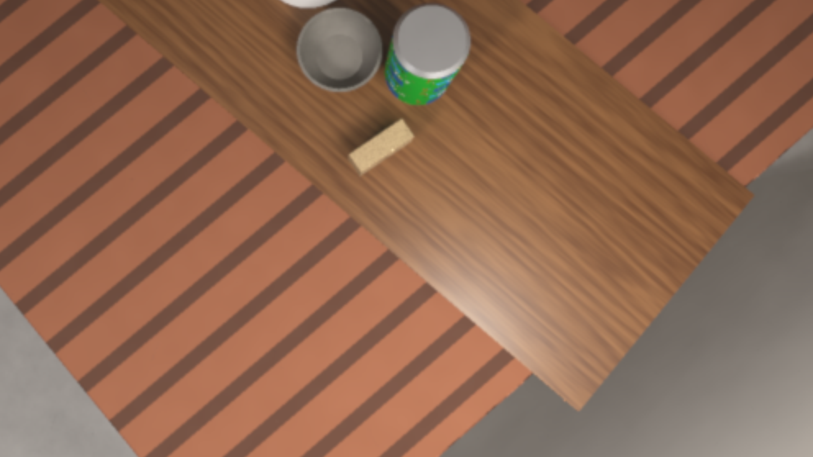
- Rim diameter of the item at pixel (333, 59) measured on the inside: 7.7cm
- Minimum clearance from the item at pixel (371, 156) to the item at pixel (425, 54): 2.3cm
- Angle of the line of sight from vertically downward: 6 deg
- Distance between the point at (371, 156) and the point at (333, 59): 11.3cm
